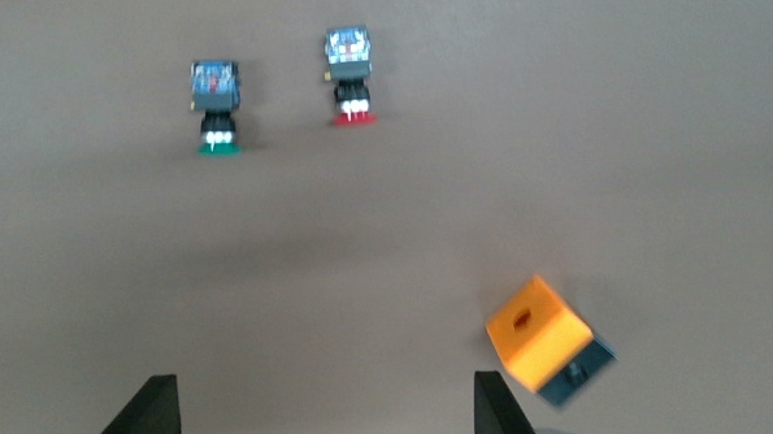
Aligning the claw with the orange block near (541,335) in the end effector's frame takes 163mm to the right and 83mm down.
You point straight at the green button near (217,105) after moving 106mm to the left and 106mm up.
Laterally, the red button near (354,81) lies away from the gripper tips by 8mm to the right.
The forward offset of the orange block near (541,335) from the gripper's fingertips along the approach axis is 242mm.
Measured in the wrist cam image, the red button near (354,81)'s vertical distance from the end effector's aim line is 127mm up.
